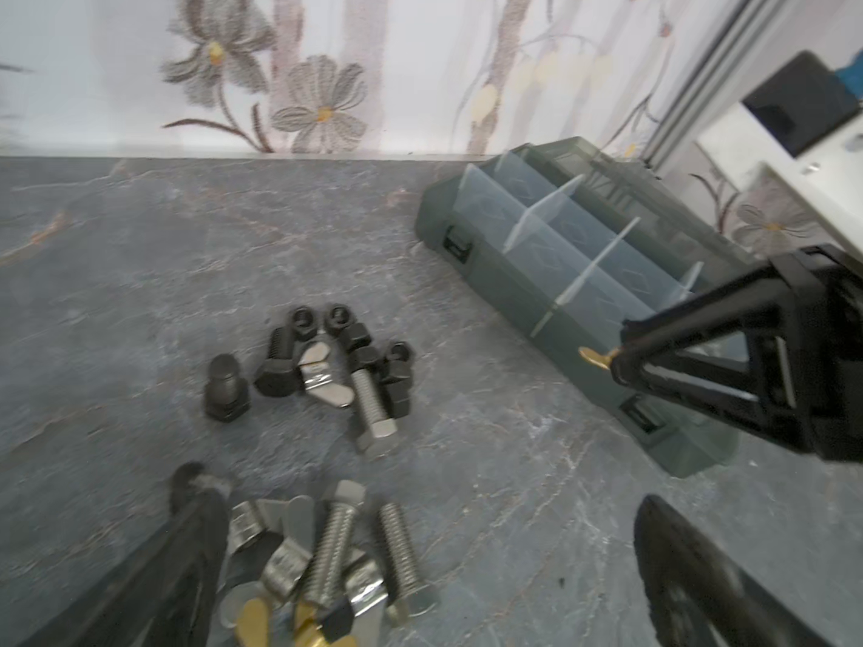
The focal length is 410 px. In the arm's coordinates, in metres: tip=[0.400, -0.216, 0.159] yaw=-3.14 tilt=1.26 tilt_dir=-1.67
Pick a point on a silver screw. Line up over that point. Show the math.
Silver screw: at (322, 584)
Going straight down, the gripper lands at: (341, 610)
Offset right in the image ≈ -0.010 m
Offset up in the image ≈ 0.008 m
Image right, in the arm's axes = (cos(yaw), sin(yaw)) = (cos(-3.14), sin(-3.14)) = (-1.000, -0.002)
Image up, in the arm's axes = (-sin(yaw), cos(yaw)) = (0.002, -1.000)
Move = offset right * image right + offset up * image up = -0.010 * (-1.000, -0.002) + 0.008 * (0.002, -1.000) = (0.010, -0.008) m
Goal = tip + move = (0.400, -0.216) + (0.010, -0.008) = (0.410, -0.224) m
Length of the move = sqrt(0.010^2 + (-0.008)^2) = 0.013 m
Already lined up (within 0.02 m)? 0.013 < 0.02, so yes
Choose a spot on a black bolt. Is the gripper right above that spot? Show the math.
Black bolt: at (278, 380)
Going straight down, the gripper lands at: (341, 610)
Offset right in the image ≈ -0.053 m
Offset up in the image ≈ 0.101 m
Image right, in the arm's axes = (cos(yaw), sin(yaw)) = (cos(-3.14), sin(-3.14)) = (-1.000, -0.002)
Image up, in the arm's axes = (-sin(yaw), cos(yaw)) = (0.002, -1.000)
Move = offset right * image right + offset up * image up = -0.053 * (-1.000, -0.002) + 0.101 * (0.002, -1.000) = (0.053, -0.101) m
Goal = tip + move = (0.400, -0.216) + (0.053, -0.101) = (0.453, -0.317) m
Length of the move = sqrt(0.053^2 + (-0.101)^2) = 0.114 m
Lined up (within 0.02 m)? 0.114 >= 0.02, so no
